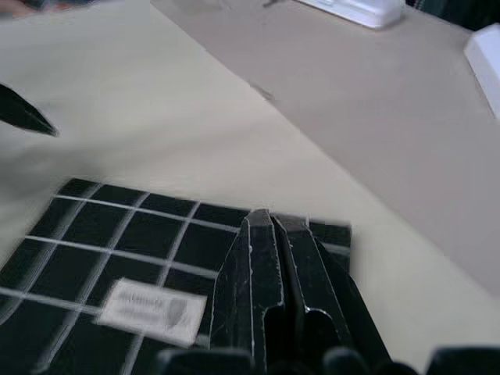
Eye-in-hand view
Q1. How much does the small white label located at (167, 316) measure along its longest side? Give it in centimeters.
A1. It's about 5.4 cm long.

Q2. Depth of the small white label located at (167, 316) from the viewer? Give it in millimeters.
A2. About 166 mm from the camera.

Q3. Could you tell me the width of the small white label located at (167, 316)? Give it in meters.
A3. Approximately 0.025 m.

